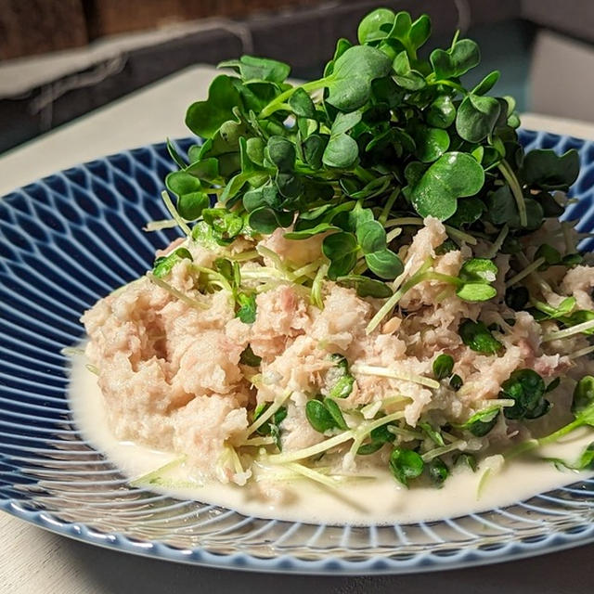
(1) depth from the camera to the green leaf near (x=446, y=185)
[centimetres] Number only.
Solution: 31.7
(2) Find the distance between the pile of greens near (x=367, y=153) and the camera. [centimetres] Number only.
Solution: 32.9
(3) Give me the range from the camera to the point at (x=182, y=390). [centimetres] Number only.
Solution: 32.9
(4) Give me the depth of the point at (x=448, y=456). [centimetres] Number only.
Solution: 31.8
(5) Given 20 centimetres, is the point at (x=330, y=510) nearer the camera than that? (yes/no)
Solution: No.
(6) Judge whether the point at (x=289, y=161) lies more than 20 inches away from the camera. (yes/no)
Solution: No.
